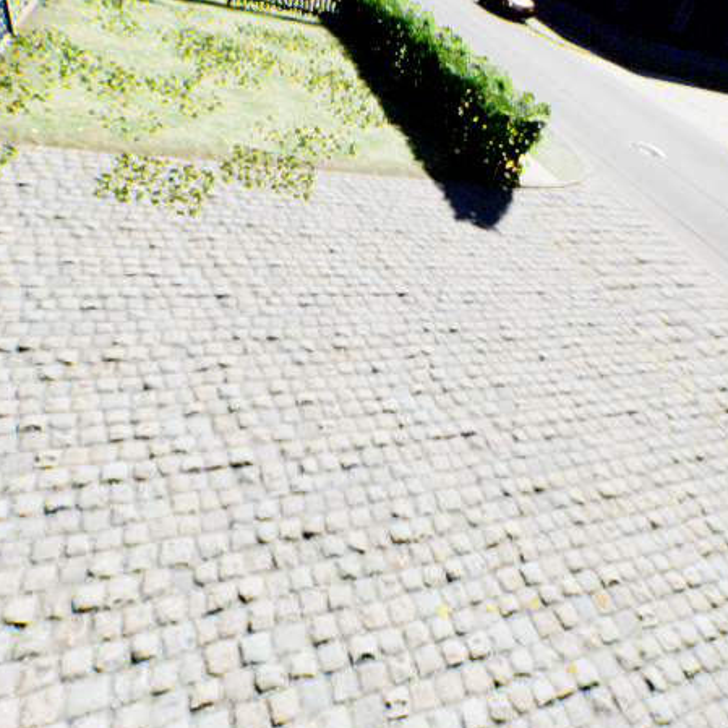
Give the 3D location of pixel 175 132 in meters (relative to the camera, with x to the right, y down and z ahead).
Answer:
(-3.51, -4.39, 9.68)

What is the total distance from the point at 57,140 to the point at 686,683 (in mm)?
10893

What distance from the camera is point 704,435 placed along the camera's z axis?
6.73m

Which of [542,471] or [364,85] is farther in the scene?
[364,85]

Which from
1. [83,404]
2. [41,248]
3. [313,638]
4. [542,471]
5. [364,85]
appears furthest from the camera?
[364,85]

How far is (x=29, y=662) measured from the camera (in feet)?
12.9

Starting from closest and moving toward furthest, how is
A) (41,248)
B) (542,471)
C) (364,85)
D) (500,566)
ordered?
(500,566)
(542,471)
(41,248)
(364,85)

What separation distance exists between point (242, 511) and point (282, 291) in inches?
125

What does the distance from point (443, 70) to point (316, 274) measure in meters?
7.53

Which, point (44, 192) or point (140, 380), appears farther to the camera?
point (44, 192)

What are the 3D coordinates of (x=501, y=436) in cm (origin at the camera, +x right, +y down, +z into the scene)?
(163, 83, 606)

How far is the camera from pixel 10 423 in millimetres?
5085

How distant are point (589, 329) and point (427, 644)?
5.39 m

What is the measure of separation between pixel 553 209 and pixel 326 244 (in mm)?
5583

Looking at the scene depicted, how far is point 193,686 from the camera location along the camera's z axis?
3991 mm

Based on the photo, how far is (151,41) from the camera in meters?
12.8

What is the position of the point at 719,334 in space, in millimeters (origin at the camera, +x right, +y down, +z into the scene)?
(6134, -513, 8436)

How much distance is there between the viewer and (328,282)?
24.4 ft

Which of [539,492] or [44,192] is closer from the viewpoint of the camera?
[539,492]

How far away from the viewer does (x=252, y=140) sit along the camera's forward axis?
10.1m

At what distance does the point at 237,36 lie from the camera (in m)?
14.7

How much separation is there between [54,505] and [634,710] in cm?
502

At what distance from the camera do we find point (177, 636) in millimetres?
4179
